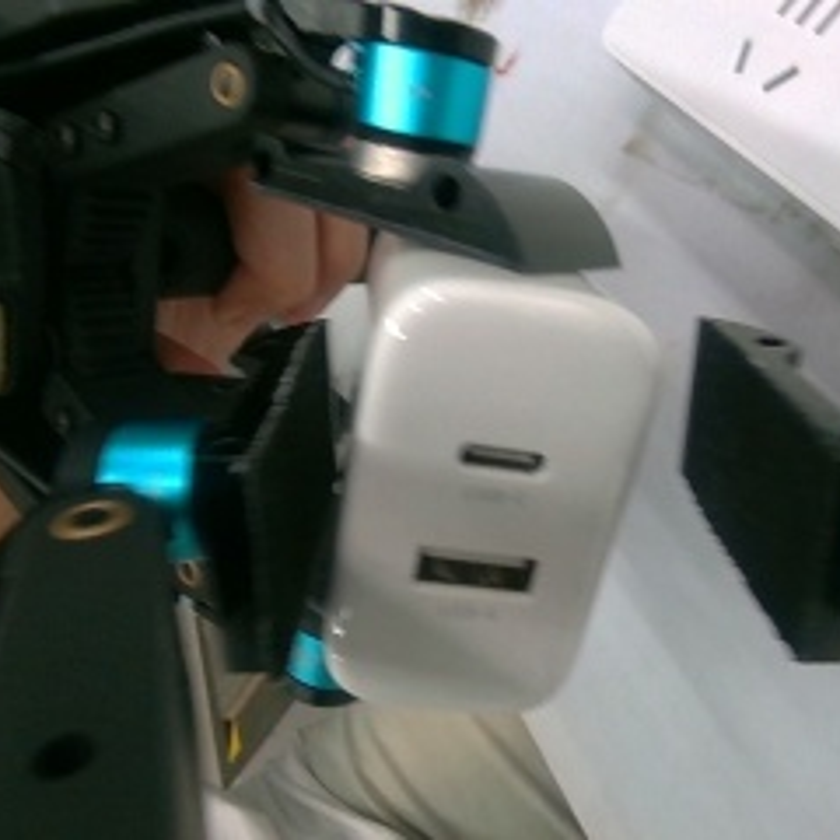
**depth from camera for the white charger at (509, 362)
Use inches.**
About 2.8 in.

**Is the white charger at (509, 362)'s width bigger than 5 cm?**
No.

